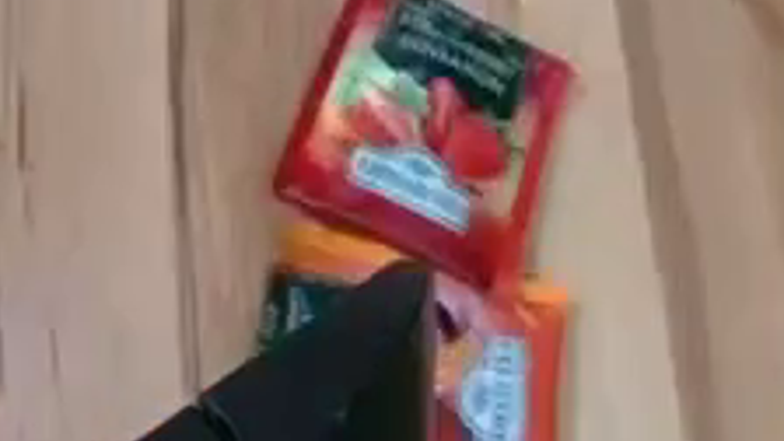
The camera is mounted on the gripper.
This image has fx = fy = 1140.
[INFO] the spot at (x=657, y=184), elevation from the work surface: 0 mm
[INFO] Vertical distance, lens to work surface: 252 mm
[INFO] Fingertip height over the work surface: 162 mm
